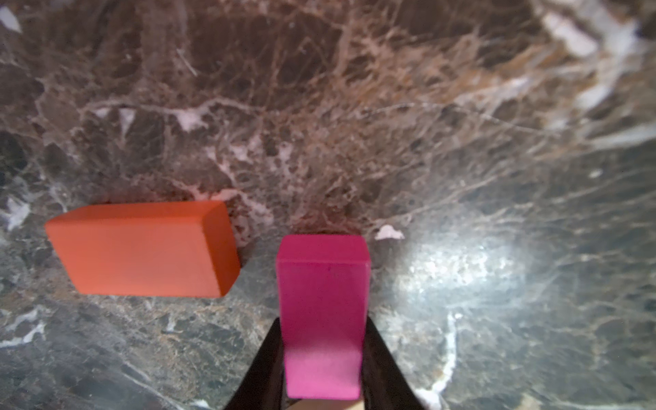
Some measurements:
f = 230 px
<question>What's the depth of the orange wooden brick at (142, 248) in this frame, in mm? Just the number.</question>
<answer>76</answer>
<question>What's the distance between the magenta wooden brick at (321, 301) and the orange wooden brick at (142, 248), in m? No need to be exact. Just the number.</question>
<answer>0.06</answer>
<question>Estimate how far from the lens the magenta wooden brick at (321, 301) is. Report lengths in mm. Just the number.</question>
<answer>72</answer>
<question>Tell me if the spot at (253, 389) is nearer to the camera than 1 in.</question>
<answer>nope</answer>
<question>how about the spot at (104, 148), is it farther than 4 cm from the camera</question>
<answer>yep</answer>
